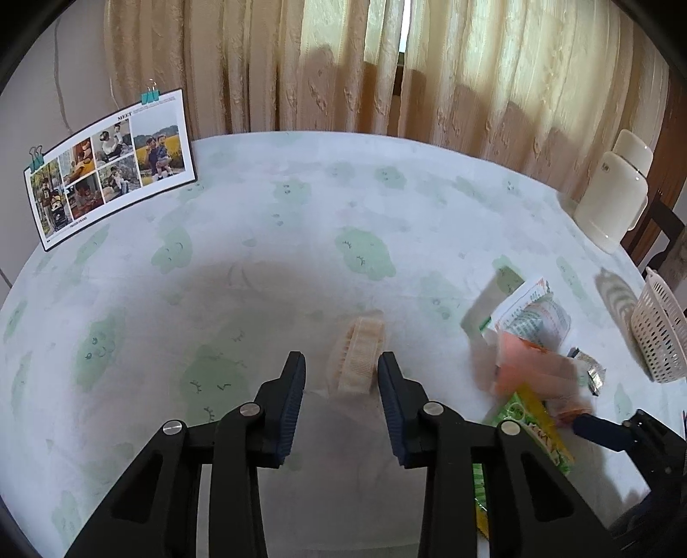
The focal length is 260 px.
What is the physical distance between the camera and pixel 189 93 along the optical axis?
56.5 cm

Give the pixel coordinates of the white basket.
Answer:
(661, 339)

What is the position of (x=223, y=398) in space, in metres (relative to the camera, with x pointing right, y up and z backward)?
(-0.071, -0.064, -0.139)

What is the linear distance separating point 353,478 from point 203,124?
975 mm

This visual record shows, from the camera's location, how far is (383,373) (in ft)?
0.383

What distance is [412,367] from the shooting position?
0.533 ft

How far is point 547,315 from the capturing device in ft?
0.554

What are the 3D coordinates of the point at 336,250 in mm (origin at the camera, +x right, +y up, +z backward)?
(-5, 36, -228)

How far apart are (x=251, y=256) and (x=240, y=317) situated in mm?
64

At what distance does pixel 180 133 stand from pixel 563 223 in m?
0.623

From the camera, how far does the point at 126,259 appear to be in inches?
7.97

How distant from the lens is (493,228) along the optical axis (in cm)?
28.0

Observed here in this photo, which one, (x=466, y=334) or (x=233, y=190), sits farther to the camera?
(x=233, y=190)

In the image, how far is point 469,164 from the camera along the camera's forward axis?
366mm

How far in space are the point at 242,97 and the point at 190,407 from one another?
0.850 m

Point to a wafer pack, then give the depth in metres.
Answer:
(362, 356), 0.153 metres

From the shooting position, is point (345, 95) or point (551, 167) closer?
point (345, 95)

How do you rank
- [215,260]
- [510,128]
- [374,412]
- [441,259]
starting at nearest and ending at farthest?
[374,412] → [215,260] → [441,259] → [510,128]

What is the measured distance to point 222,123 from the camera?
673mm
